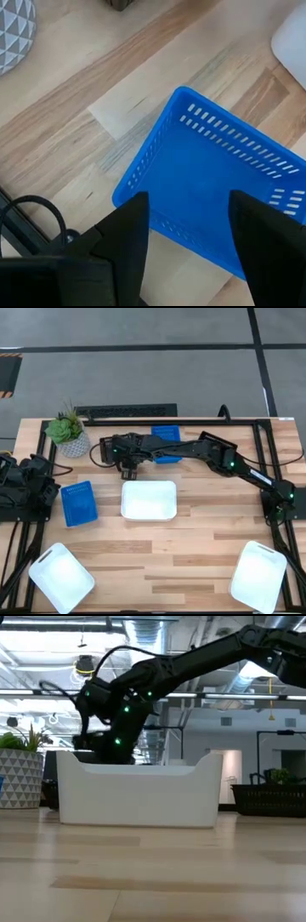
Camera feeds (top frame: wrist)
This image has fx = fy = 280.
Measured left/right from the fingertips, the blue basket seen at (x=216, y=182) sits 4.3 centimeters to the right.
Counting only the direction the gripper points, the blue basket seen at (x=216, y=182) is ahead of the jaw tips by 15.9 centimeters.
